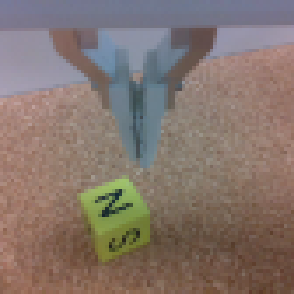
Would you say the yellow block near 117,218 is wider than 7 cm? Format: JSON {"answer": false}
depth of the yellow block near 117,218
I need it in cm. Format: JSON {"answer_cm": 23}
